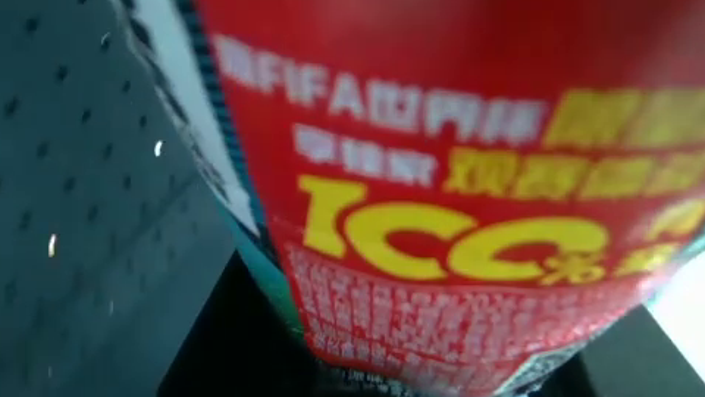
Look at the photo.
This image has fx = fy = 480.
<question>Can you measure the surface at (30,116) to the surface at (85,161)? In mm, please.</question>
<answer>The distance is about 37 millimeters.</answer>
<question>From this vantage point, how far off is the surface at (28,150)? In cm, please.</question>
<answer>20.7 centimeters from the camera.</answer>
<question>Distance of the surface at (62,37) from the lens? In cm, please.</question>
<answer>I'd estimate 20.1 centimeters.</answer>
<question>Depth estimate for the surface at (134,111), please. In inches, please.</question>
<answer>9.7 inches from the camera.</answer>
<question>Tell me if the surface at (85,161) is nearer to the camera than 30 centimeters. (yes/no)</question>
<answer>yes</answer>
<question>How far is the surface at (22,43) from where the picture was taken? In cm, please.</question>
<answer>18.8 centimeters or so.</answer>
